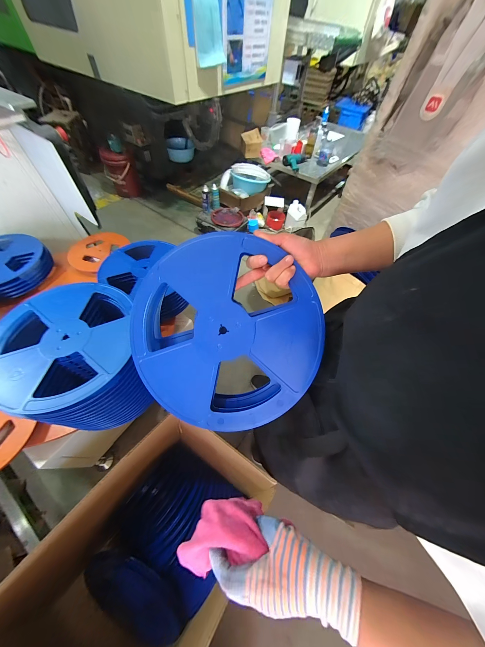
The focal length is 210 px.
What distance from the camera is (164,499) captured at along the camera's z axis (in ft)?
2.386

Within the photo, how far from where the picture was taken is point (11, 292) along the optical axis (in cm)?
85.8

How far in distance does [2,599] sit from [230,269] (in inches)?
30.54

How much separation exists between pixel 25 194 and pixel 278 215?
6.102ft

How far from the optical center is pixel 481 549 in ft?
0.392

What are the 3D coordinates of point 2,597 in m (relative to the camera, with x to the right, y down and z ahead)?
(-0.465, 0.532, 0.411)

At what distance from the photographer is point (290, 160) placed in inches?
76.83

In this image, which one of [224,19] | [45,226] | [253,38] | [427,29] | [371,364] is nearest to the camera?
[371,364]

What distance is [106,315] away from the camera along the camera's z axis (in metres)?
0.634

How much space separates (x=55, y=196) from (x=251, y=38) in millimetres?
2084

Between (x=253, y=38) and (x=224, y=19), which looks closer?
(x=224, y=19)

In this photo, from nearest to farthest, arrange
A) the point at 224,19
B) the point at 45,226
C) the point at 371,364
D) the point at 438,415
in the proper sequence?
the point at 438,415
the point at 371,364
the point at 45,226
the point at 224,19

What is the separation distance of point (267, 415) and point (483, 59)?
3.410ft

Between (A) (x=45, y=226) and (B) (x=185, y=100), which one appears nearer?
(A) (x=45, y=226)

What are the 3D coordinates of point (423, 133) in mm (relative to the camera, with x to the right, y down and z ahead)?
(586, -615, 684)

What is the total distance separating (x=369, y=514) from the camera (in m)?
0.325

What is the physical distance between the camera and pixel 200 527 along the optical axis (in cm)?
29.2

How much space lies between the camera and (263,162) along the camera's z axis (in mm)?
2050

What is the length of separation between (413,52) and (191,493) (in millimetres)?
1562

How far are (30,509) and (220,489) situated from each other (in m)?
0.850

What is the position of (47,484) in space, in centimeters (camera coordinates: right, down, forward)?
(-89.2, 73.8, 96.9)

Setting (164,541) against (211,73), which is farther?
(211,73)

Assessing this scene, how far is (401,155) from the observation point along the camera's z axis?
0.740 m
